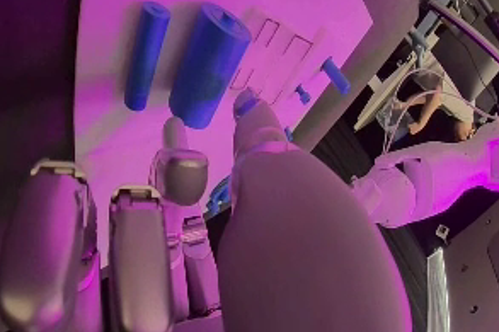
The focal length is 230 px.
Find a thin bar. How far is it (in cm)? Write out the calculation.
Position in the image: (145, 57)
Edges: (133, 109), (157, 4)
Size in the image = sqrt((157 - 133)**2 + (109 - 4)**2) = 108 px
Physical size ~ 5.0 cm
Depth = focal length * physical size / size in the image = 230 * 5.0 / 108 = 10.6 cm
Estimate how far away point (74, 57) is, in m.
0.095
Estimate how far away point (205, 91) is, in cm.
12.9
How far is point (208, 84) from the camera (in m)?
0.126
